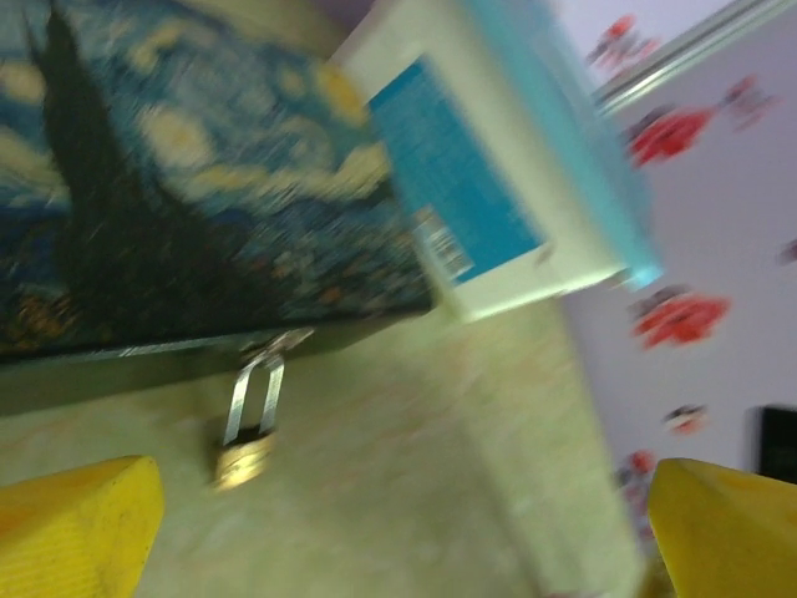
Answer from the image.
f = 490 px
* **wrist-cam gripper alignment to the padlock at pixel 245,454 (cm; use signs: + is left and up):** [+7.9, -11.3]
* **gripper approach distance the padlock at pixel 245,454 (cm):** 10.4
